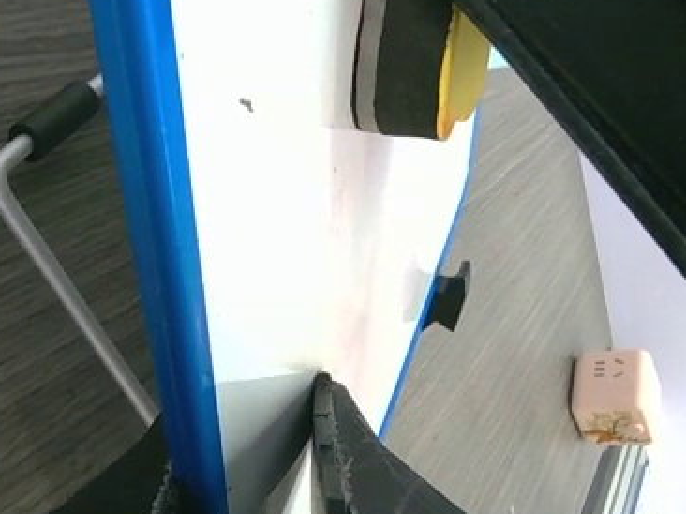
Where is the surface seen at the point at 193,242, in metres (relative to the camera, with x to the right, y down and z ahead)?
(-0.018, -0.002, 0.086)

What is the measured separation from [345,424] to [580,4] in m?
0.072

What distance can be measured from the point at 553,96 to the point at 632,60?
0.011 m

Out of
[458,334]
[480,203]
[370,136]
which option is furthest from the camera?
[480,203]

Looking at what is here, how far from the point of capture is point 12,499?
16.6 cm

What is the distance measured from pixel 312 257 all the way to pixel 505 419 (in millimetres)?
365

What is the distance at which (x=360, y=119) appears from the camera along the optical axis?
0.467ft

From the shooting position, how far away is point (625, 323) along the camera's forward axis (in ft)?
2.600

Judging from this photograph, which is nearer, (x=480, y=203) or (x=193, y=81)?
(x=193, y=81)

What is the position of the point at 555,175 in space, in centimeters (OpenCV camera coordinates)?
(17.7, -6.7, 64.2)

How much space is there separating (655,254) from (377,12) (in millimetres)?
693

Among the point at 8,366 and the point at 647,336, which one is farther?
the point at 647,336

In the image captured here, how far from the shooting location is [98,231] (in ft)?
0.660

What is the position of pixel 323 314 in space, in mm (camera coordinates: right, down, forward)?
(-4, 11, 146)

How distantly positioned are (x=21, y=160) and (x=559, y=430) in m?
0.487

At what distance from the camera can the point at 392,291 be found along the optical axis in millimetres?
214

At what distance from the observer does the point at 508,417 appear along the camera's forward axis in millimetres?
475

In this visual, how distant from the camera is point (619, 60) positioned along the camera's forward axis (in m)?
0.110

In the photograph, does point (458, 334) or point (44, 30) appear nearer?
point (44, 30)

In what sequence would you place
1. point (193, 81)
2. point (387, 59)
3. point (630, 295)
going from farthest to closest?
point (630, 295)
point (387, 59)
point (193, 81)

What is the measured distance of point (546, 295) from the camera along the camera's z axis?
1.888ft

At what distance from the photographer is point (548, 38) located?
113 millimetres

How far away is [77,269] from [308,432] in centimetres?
8.5
